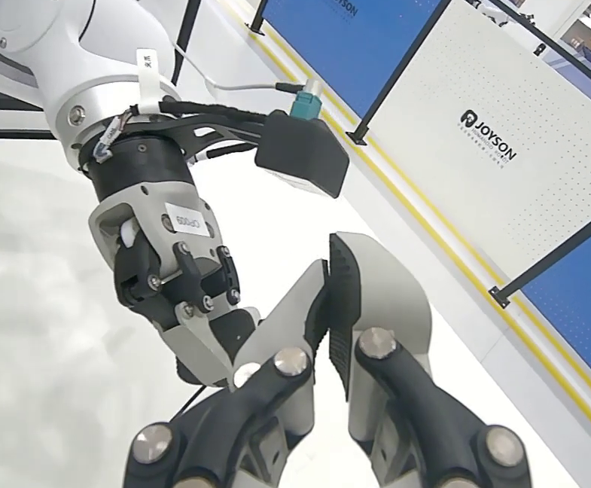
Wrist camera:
Prompt: Less than 9 feet from the camera: is that where point (546, 288) is? Write 1 for yes and 0 for no.
Response: 1

Prompt: Work out how far point (585, 318) is from the camera's viewpoint. No need to be exact.
Response: Close to 5 feet.

Prompt: From the camera's point of view, is point (508, 205) more than 9 feet away? Write 1 for yes and 0 for no.
Response: 0

Prompt: What distance separates point (585, 318) from point (312, 295)? No need to be exact.
Response: It's about 6 feet.

Prompt: camera to point (531, 248) distance pls
No need to be exact.
Response: About 5 feet.

